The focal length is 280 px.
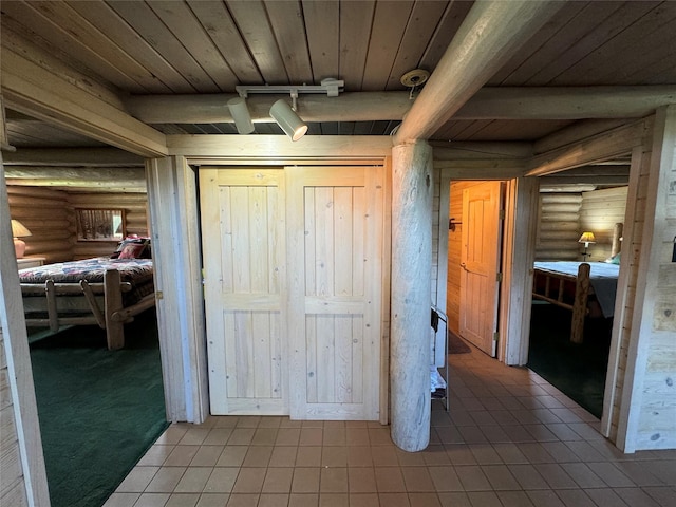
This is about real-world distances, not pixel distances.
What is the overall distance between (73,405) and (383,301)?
112 inches

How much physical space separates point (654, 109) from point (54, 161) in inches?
203

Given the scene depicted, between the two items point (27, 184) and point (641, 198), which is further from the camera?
point (27, 184)

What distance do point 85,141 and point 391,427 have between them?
3.79 m

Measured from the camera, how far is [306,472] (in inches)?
69.1

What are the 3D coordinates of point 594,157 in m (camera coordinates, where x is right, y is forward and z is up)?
(2.00, 2.17, 0.75)

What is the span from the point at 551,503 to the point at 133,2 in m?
3.10

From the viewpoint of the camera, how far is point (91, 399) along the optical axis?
8.25 ft

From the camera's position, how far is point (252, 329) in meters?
2.25

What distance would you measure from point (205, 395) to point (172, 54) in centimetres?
233

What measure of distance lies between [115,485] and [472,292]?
148 inches

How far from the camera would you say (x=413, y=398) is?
1895 mm

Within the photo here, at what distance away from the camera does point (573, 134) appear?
2318 millimetres

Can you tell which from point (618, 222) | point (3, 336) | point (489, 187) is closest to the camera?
point (3, 336)

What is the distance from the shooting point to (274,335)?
7.39 ft

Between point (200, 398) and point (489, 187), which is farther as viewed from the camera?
point (489, 187)

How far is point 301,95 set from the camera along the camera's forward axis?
1.75 metres

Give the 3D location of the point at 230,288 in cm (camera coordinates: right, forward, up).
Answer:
(-86, 222, -28)

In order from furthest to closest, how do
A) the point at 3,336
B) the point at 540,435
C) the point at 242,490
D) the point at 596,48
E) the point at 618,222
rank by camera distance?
the point at 618,222 → the point at 540,435 → the point at 242,490 → the point at 596,48 → the point at 3,336

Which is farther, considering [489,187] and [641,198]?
[489,187]

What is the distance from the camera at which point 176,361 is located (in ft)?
7.16

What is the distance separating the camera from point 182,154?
2.04 m

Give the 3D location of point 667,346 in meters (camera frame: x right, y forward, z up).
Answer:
(2.18, 1.84, -0.62)
